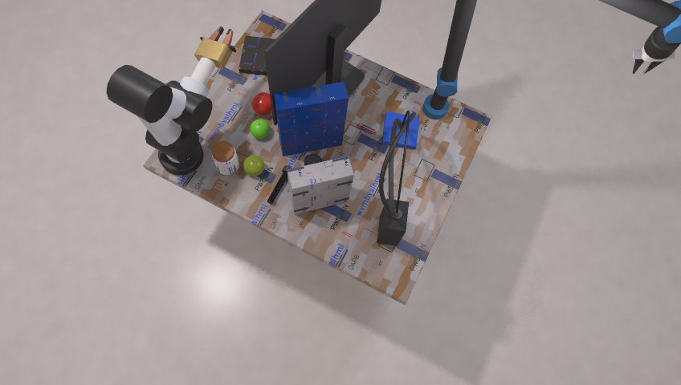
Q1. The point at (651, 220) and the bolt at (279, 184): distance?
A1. Estimated: 5.8 ft.

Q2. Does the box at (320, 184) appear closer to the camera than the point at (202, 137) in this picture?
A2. yes

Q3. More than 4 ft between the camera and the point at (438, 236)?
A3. yes

